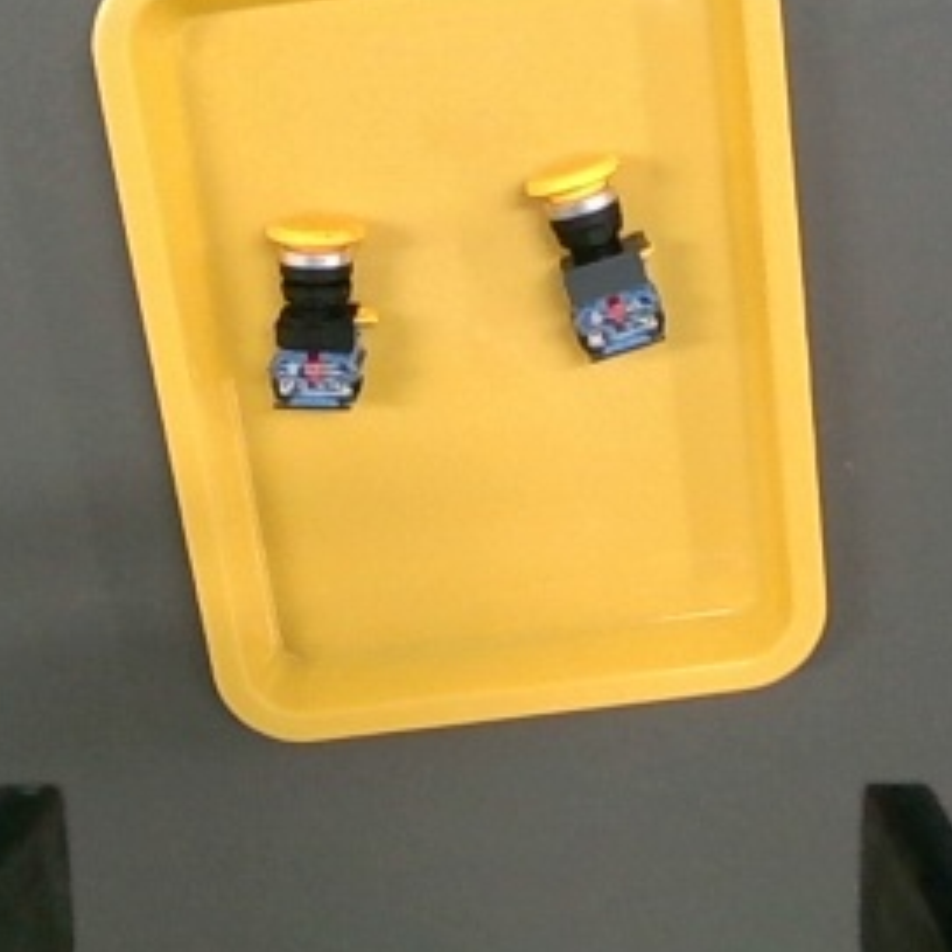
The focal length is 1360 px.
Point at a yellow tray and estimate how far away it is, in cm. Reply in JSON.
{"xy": [537, 526], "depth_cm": 60.2}
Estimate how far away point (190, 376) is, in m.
0.557
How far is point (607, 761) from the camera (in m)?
0.630
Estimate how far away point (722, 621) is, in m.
0.610
